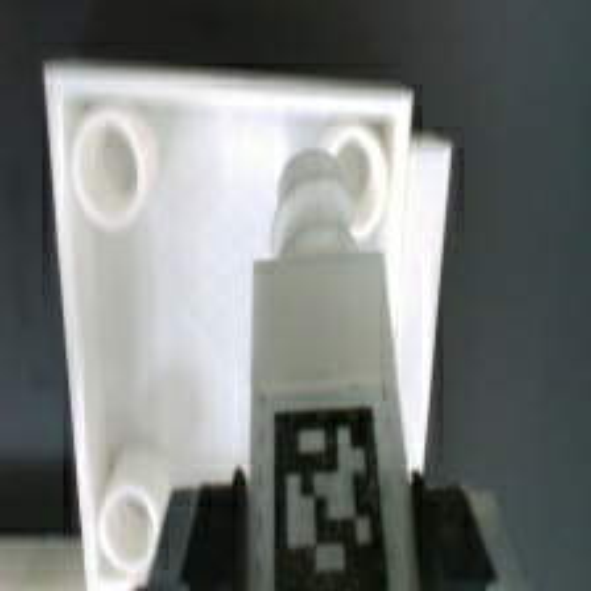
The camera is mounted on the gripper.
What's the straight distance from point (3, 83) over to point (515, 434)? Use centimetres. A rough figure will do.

Around 31 centimeters

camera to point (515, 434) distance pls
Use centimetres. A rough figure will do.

Around 27 centimeters

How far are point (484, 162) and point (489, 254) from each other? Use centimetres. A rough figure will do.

Around 3 centimeters

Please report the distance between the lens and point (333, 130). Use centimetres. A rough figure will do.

Around 21 centimeters

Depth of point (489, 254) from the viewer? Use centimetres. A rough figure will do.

Around 25 centimeters

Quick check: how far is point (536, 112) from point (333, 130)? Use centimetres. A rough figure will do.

Around 12 centimeters

